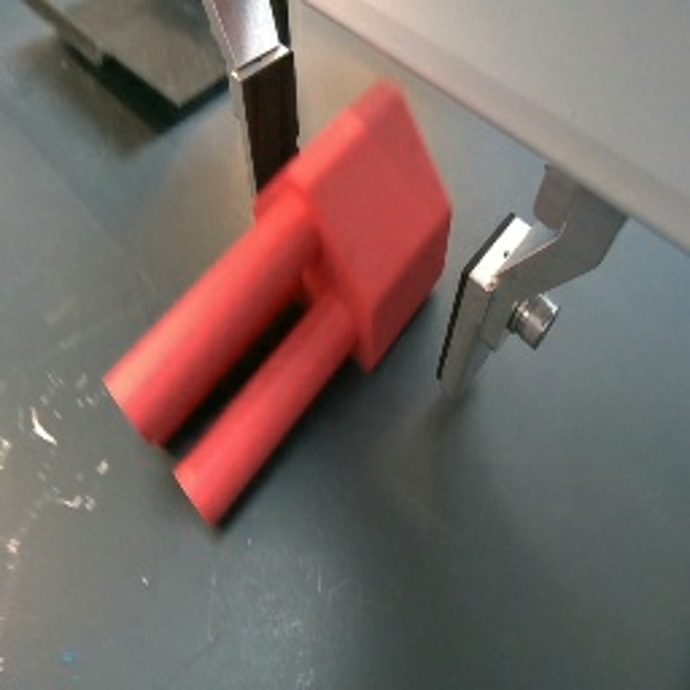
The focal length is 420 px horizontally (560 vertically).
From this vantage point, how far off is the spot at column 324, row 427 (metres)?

0.133 metres

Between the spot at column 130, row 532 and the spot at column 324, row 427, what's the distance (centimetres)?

6.1 centimetres

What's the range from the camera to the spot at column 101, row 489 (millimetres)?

125 millimetres

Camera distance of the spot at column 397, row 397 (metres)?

0.137 metres

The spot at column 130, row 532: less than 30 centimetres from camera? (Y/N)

Y

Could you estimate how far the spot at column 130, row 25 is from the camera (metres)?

0.241 metres

